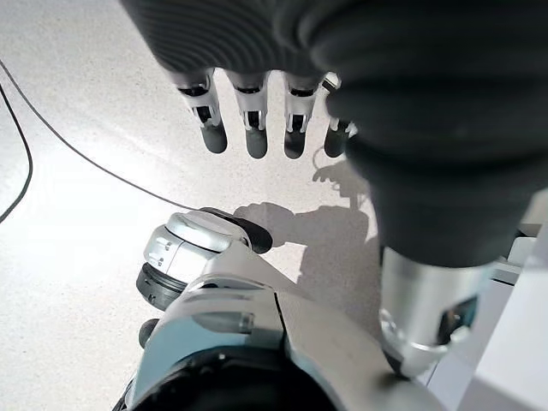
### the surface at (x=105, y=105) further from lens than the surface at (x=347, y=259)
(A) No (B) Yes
(A)

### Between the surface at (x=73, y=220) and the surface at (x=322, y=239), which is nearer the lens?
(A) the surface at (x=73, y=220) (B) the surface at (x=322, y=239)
(A)

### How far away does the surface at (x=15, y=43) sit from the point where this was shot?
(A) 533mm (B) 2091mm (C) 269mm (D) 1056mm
(A)

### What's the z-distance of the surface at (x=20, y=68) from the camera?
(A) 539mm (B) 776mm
(A)

